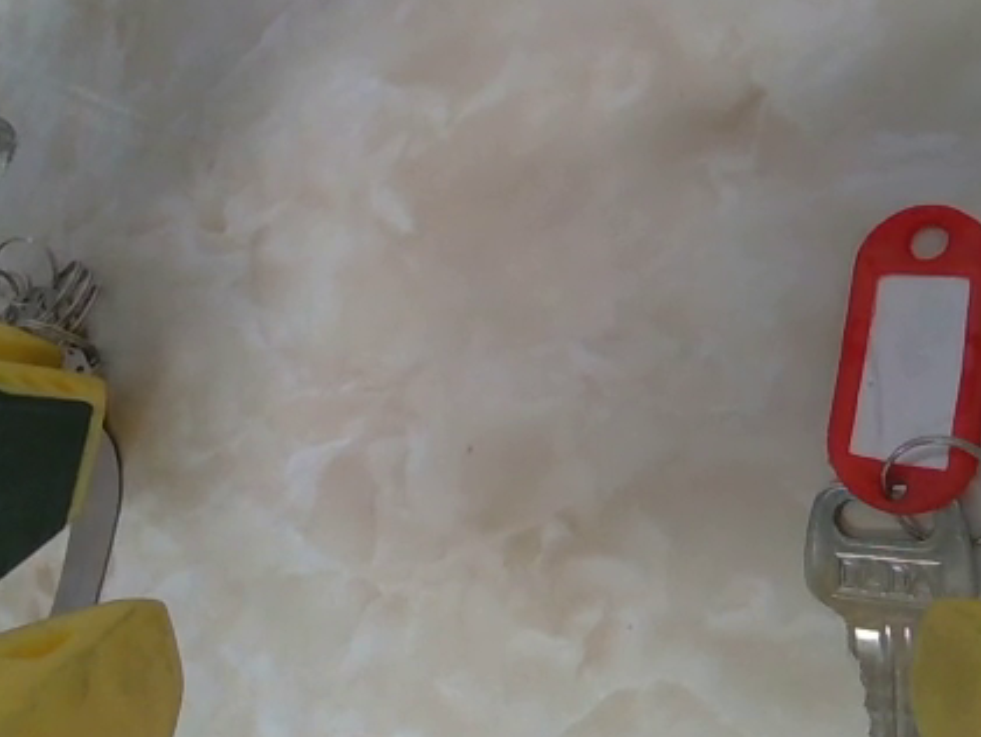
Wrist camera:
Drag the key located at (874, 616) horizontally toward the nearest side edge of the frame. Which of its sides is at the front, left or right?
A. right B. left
A
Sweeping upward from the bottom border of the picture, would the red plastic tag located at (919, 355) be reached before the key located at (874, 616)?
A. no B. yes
A
